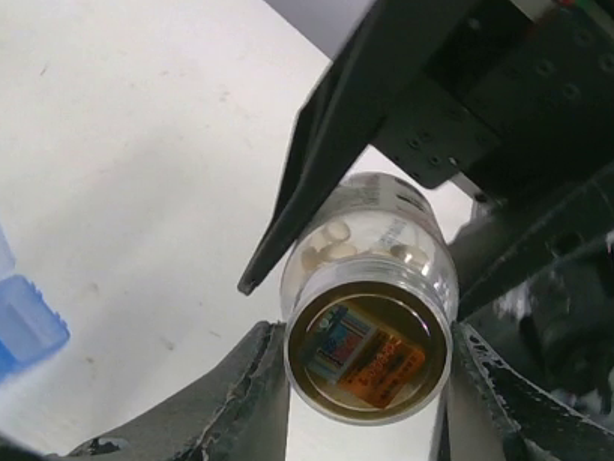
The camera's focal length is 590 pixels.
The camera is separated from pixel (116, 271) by 337mm.
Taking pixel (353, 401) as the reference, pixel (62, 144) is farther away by 232mm.
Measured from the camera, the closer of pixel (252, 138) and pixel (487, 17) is pixel (487, 17).
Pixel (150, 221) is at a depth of 370mm.
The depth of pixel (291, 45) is 601mm.
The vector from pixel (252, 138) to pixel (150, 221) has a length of 136mm.
